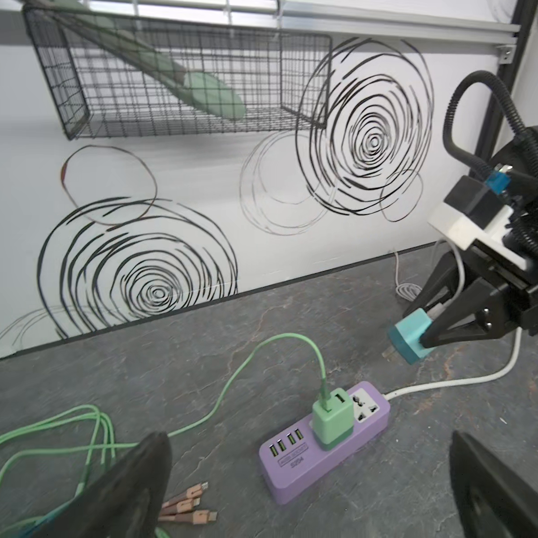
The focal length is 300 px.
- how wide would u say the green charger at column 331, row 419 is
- roughly 46mm
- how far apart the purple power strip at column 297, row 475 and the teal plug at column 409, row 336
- roughly 172mm
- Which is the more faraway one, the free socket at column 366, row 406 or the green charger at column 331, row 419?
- the free socket
